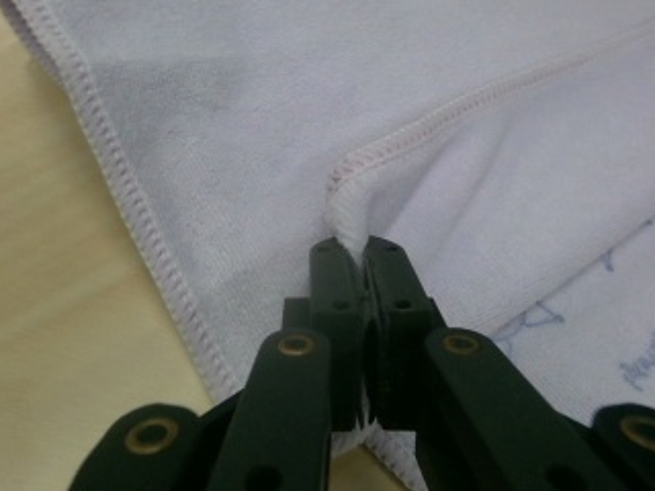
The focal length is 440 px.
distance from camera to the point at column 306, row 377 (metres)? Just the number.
0.06
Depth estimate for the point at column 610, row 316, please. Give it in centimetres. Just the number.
13
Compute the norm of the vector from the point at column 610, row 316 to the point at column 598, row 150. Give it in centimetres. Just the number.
8
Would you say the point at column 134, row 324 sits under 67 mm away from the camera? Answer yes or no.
No.
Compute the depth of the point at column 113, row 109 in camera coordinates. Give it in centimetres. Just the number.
11
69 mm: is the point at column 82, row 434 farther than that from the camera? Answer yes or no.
Yes.
